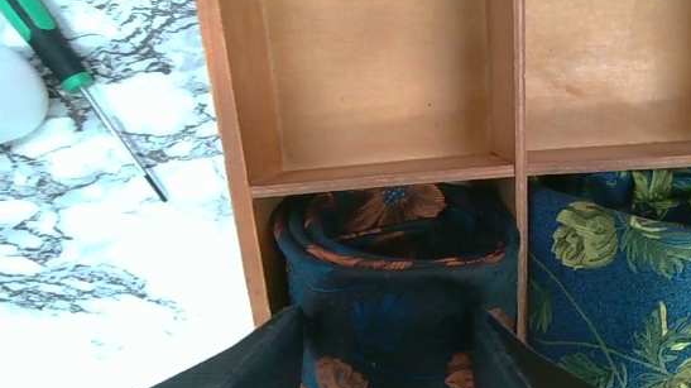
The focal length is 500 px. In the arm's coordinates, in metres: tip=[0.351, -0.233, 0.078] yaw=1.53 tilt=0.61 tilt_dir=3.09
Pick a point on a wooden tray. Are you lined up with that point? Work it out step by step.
Wooden tray: pixel (369, 67)
Going straight down, the gripper lands at: (386, 320)
Offset right in the picture ≈ -0.006 m
Offset up in the picture ≈ 0.077 m
Picture right, in the arm's axes = (cos(yaw), sin(yaw)) = (cos(1.53), sin(1.53)) = (0.041, 0.999)
Picture up, in the arm's axes = (-sin(yaw), cos(yaw)) = (-0.999, 0.041)
Move = offset right * picture right + offset up * picture up = -0.006 * (0.041, 0.999) + 0.077 * (-0.999, 0.041) = (-0.077, -0.003) m
Goal = tip + move = (0.351, -0.233) + (-0.077, -0.003) = (0.274, -0.236) m
Length of the move = sqrt((-0.077)^2 + (-0.003)^2) = 0.077 m
Lined up (within 0.02 m)? 0.077 >= 0.02, so no
